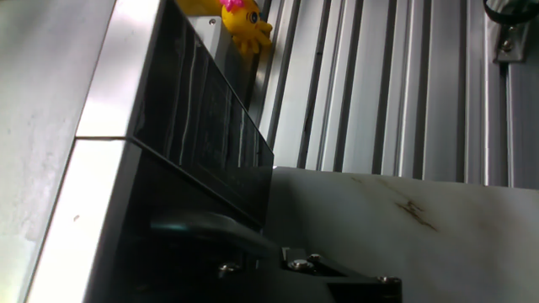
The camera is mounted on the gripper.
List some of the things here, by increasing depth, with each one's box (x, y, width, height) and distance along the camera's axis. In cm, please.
- white marble slab: [275, 167, 264, 136]; 35.8 cm
- metal bracket: [495, 23, 35, 40]; 40.5 cm
- yellow octopus toy: [221, 0, 52, 55]; 44.6 cm

